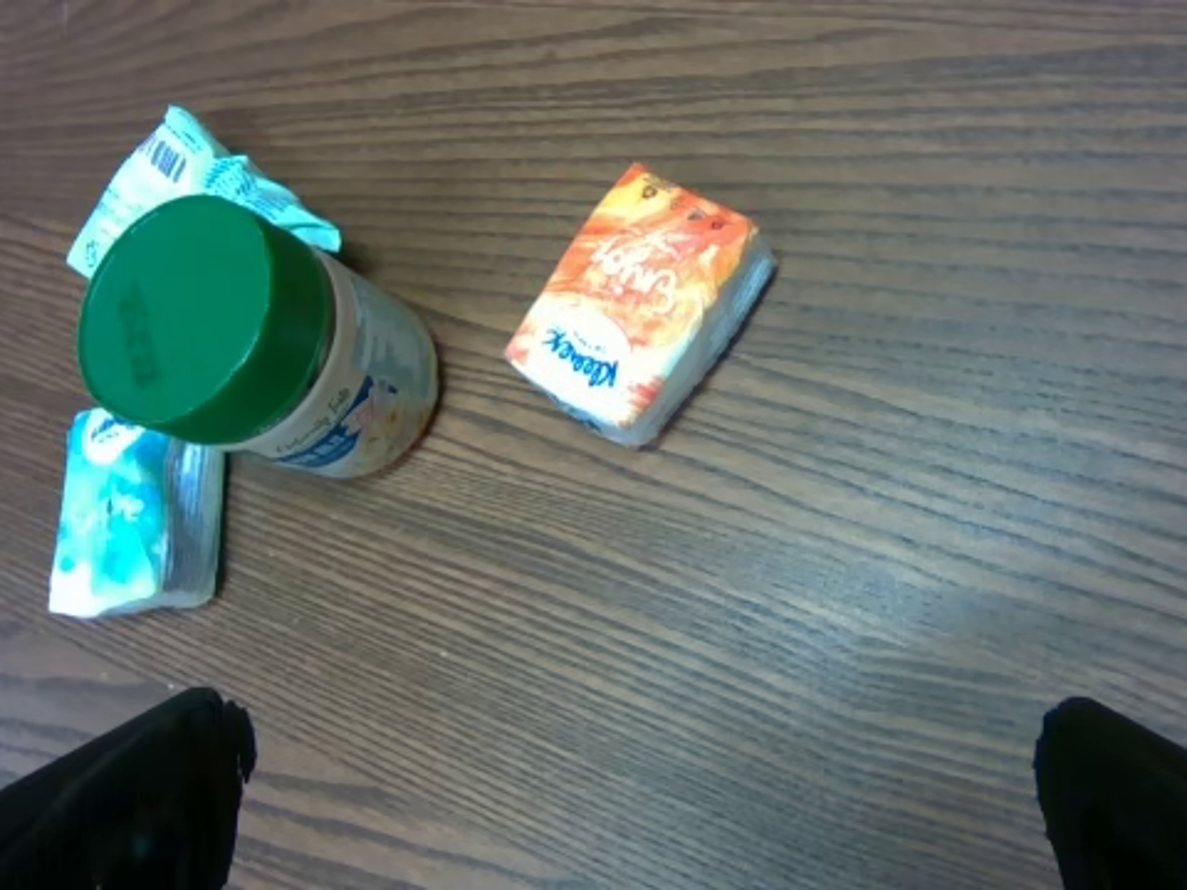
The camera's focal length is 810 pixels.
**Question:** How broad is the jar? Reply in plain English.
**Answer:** Close to 6.0 cm.

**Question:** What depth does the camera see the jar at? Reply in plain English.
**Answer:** 20.4 cm from the camera.

